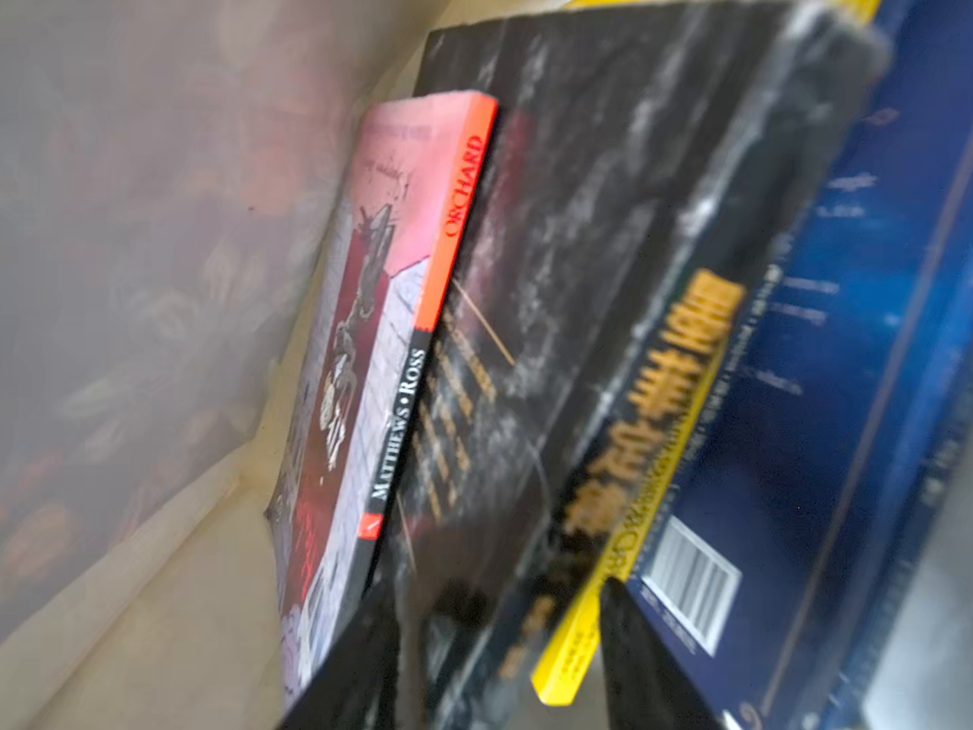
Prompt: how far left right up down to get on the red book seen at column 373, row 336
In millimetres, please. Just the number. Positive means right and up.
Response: [-30, 32]

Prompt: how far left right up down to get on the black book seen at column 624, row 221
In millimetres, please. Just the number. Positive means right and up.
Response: [19, 73]

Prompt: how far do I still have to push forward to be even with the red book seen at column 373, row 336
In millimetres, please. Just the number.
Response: 51

